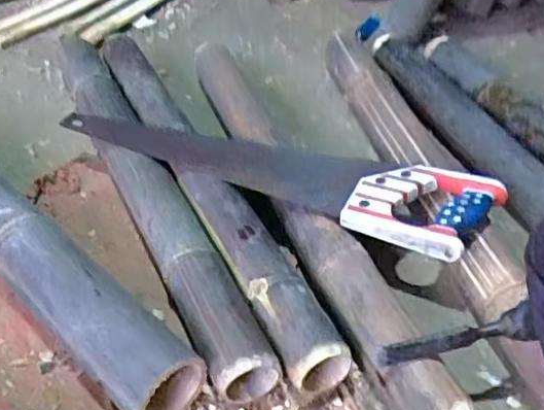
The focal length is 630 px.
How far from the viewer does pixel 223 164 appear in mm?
699

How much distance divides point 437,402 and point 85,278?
31.7 cm

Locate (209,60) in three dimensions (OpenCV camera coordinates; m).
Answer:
(-0.094, -0.217, 0.943)

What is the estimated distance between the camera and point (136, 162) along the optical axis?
0.715 m

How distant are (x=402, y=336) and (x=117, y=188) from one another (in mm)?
372

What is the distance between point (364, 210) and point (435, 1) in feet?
1.634

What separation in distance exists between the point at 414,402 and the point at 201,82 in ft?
2.004

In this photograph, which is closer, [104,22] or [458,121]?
[458,121]

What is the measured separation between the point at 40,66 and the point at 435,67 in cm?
61.3

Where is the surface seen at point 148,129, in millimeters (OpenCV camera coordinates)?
(-150, -92, 765)

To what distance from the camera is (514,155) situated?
723mm

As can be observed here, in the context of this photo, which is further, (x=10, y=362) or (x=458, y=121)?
(x=458, y=121)

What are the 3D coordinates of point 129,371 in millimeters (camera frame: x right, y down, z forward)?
(-114, 132, 497)

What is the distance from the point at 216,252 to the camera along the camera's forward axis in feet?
2.035

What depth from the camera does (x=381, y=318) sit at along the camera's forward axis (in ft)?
1.804

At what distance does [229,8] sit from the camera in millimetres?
1181

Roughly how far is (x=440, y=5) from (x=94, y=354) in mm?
765

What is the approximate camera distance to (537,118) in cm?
76.3

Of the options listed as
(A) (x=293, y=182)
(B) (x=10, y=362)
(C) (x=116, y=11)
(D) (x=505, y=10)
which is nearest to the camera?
(B) (x=10, y=362)

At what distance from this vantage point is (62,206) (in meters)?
0.730

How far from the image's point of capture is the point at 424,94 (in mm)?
840

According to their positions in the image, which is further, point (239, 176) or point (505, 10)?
point (505, 10)

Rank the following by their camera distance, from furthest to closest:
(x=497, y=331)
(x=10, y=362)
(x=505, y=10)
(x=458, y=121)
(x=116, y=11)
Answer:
(x=116, y=11), (x=505, y=10), (x=458, y=121), (x=10, y=362), (x=497, y=331)
